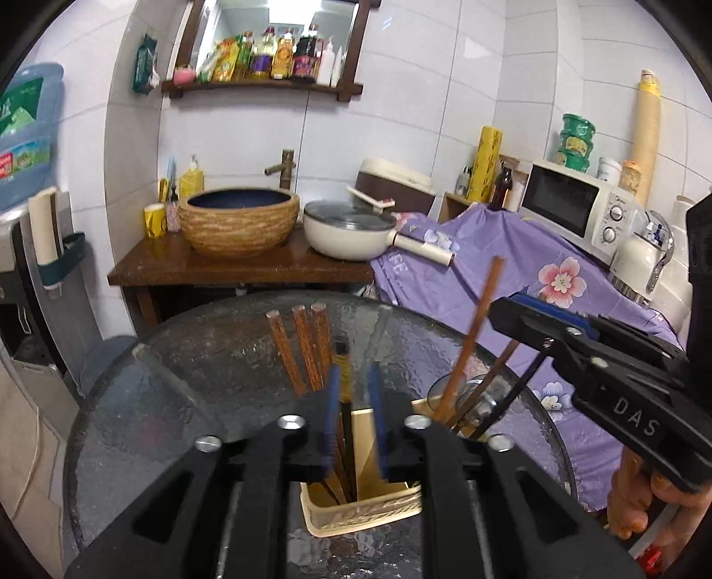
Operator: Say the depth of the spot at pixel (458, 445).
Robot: Around 68 mm.
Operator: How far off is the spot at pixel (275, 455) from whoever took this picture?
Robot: Around 64 mm.
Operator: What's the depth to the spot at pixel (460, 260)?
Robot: Around 771 mm.
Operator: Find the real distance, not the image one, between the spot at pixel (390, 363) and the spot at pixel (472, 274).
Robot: Around 458 mm.
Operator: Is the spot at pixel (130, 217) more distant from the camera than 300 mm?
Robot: Yes.
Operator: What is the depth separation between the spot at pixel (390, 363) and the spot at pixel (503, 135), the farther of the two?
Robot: Around 515 mm.
